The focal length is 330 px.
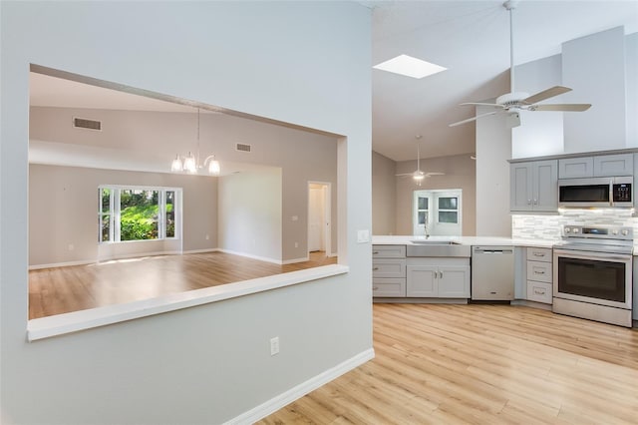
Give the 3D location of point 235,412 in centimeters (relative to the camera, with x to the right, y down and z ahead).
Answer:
(-52, 125, 207)

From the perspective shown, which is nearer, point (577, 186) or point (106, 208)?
point (577, 186)

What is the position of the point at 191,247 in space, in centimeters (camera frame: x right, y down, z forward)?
(-373, 104, 970)

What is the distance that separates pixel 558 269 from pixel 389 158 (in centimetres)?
639

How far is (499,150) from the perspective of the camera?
18.5ft

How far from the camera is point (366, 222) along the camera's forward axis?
2.97 metres

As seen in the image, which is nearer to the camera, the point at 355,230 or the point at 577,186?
the point at 355,230

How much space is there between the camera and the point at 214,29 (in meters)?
1.96

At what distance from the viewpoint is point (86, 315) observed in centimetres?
153

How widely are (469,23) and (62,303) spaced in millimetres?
6432

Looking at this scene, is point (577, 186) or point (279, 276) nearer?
point (279, 276)

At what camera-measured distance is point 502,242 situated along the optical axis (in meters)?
4.61

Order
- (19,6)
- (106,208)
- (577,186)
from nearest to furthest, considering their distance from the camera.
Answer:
(19,6) → (577,186) → (106,208)

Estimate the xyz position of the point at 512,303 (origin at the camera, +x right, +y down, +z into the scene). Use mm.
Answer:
(2685, 1263, 4578)

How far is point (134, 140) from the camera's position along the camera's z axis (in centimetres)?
555

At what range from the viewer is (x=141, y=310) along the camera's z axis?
5.39ft

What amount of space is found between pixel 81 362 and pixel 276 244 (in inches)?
256

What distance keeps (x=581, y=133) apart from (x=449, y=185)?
15.6 ft

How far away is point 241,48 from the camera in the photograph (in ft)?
6.84

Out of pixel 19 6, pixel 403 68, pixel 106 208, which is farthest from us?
pixel 106 208

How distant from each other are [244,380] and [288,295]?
1.97ft

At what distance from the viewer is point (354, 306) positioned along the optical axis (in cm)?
289

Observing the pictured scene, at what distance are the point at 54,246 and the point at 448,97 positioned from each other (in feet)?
29.4
